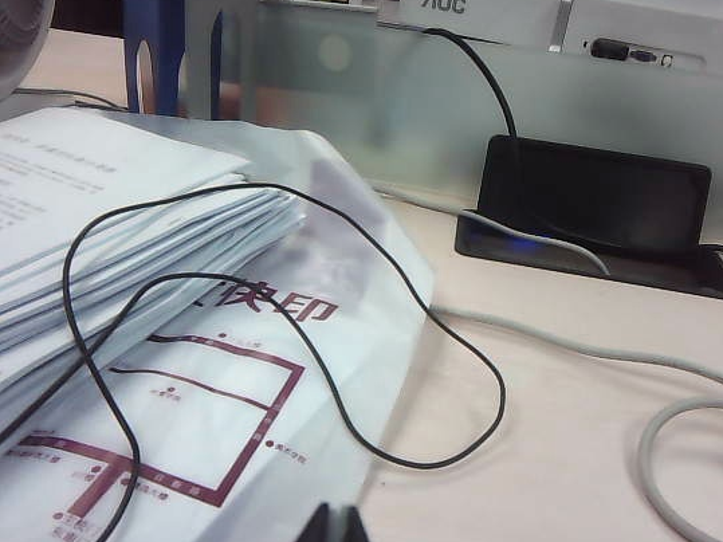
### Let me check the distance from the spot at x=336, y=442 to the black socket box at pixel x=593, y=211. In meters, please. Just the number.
0.420

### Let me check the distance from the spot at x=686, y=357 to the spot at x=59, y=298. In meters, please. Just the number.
0.409

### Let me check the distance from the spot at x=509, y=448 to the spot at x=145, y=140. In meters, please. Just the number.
0.351

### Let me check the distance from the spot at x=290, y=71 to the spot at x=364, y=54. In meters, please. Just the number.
0.084

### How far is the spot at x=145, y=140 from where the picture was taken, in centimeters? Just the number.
48.2

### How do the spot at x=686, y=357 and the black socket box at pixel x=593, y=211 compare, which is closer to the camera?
spot at x=686, y=357

